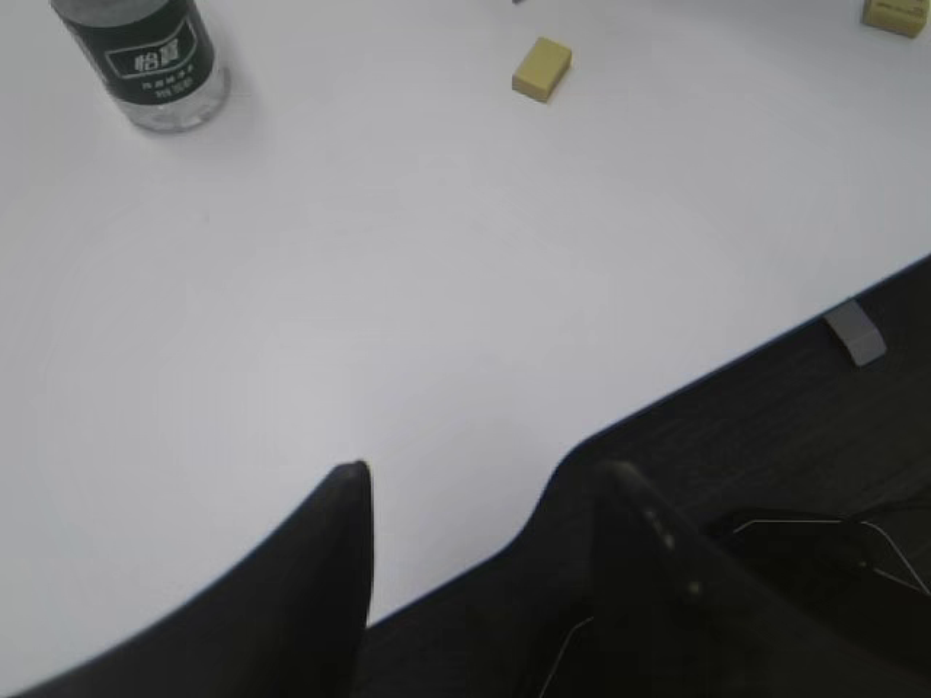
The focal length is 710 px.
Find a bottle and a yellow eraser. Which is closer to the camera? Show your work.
Bottle: pixel (150, 50), depth: about 32.2 cm
Yellow eraser: pixel (544, 66), depth: about 38.5 cm
Comparison: 32.2 < 38.5
Closer: bottle
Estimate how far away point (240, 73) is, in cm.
39.3
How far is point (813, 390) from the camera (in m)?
1.014
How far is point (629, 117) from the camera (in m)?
0.386
